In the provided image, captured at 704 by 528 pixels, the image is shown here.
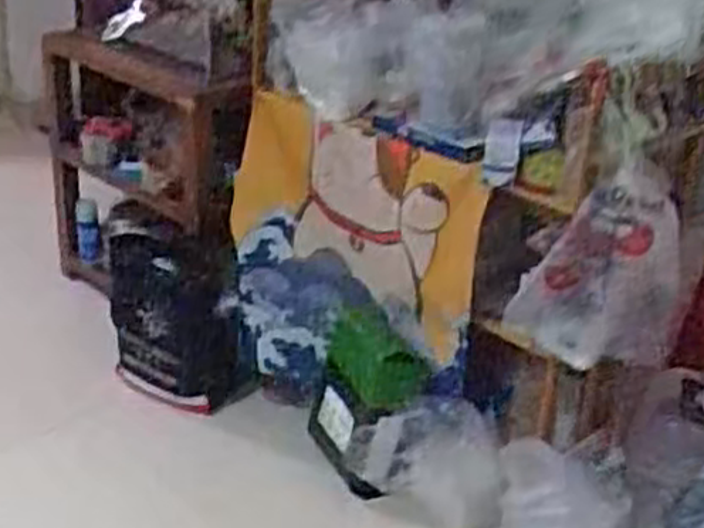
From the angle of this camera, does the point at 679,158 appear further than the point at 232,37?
No

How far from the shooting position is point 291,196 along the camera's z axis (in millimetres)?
1958

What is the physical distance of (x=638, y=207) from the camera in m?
1.52

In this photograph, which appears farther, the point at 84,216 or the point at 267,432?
the point at 84,216

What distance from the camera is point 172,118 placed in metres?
2.16

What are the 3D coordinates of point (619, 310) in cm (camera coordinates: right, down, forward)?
(39.9, 6.9, 158.6)

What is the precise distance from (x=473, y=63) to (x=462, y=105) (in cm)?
11.0

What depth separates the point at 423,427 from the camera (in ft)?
5.70

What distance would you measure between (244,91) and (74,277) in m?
0.71

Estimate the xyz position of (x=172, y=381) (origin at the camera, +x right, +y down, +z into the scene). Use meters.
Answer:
(-0.353, 0.230, 2.033)

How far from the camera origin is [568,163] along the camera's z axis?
1.56 meters

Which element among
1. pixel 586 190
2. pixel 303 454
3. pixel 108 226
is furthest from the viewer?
pixel 108 226

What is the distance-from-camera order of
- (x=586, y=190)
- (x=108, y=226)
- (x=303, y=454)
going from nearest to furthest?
(x=586, y=190)
(x=303, y=454)
(x=108, y=226)

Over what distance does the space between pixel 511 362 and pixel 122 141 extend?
1.02 metres

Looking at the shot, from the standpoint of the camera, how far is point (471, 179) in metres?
1.70

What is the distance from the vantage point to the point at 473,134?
1666 mm

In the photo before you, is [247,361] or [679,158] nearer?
[679,158]

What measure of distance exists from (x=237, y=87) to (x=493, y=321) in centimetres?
69.4

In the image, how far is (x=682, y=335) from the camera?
5.567 feet

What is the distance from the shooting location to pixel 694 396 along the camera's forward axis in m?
1.71

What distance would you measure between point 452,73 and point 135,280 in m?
0.80

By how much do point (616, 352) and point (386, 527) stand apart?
495mm

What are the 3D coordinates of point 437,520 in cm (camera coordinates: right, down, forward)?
(14.4, 43.0, 175.1)
